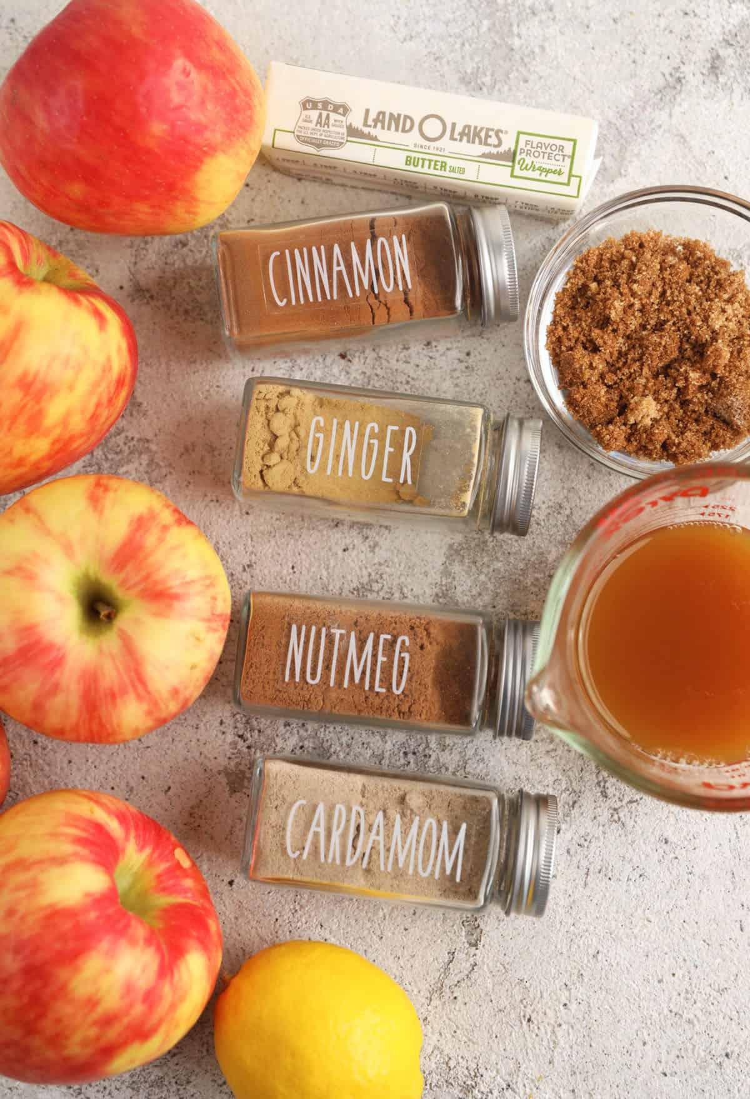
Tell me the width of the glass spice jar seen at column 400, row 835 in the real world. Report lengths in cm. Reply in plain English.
The estimated width of the glass spice jar seen at column 400, row 835 is 4.4 centimeters.
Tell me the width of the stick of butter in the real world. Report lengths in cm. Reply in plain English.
The estimated width of the stick of butter is 3.7 centimeters.
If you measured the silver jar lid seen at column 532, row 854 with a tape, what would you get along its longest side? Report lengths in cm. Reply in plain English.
Tip to tip, the silver jar lid seen at column 532, row 854 measures about 4.2 centimeters.
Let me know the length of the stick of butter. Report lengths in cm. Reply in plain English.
The longest visible dimension of the stick of butter is 11.8 centimeters.
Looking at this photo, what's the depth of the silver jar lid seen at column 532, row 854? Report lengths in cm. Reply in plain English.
The distance from the camera to the silver jar lid seen at column 532, row 854 is 44.1 centimeters.
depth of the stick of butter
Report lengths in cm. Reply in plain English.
In this image, the depth of the stick of butter is roughly 45.4 centimeters.
